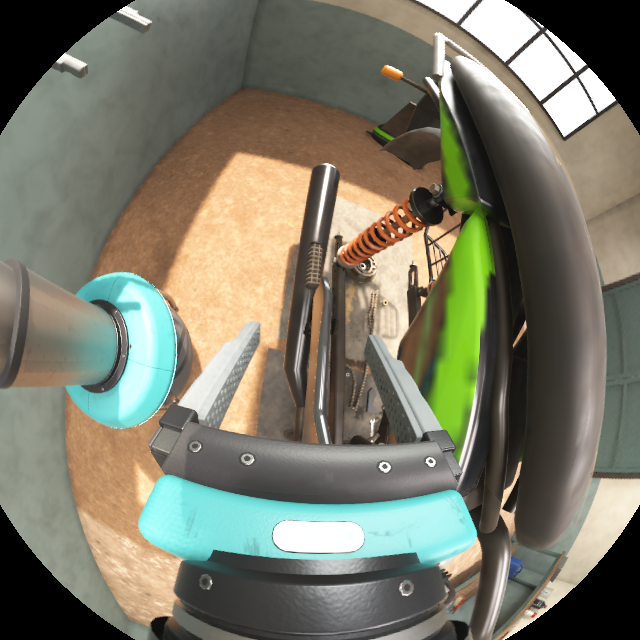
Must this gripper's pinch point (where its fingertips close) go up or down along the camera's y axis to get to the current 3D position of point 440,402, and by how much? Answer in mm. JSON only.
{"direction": "down", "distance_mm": 54}

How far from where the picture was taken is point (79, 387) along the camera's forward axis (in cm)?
25.4

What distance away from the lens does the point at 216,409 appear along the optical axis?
81mm

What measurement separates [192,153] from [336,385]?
134.9 cm

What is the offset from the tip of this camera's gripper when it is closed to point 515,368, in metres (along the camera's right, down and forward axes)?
(0.259, 0.049, 0.038)

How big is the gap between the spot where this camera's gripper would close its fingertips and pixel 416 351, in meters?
0.105

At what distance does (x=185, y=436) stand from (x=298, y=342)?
50.6cm

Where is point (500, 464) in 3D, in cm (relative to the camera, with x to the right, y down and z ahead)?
(16.6, 13.3, 12.5)

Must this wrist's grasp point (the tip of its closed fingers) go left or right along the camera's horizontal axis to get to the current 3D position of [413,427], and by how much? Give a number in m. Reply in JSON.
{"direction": "right", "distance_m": 0.043}

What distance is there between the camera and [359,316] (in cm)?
91.5

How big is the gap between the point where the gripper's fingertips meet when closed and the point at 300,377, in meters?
0.415

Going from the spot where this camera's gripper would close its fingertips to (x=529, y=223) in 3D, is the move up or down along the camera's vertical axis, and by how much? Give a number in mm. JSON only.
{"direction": "up", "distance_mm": 86}

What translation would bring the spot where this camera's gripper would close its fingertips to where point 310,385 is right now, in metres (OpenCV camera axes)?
(-0.014, 0.112, 0.250)

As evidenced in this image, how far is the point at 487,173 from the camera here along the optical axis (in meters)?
0.147

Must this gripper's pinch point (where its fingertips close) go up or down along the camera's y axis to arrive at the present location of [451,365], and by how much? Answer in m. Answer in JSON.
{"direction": "down", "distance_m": 0.023}

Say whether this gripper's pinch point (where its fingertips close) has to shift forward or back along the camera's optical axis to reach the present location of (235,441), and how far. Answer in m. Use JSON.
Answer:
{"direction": "back", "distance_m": 0.115}

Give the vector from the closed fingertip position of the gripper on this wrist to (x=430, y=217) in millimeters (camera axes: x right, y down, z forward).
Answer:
(143, -142, 67)

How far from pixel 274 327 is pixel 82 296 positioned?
0.637 meters

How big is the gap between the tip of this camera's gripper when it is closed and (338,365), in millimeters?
319

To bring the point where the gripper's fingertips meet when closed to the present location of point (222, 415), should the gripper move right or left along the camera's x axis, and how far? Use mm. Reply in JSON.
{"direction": "left", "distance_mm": 39}
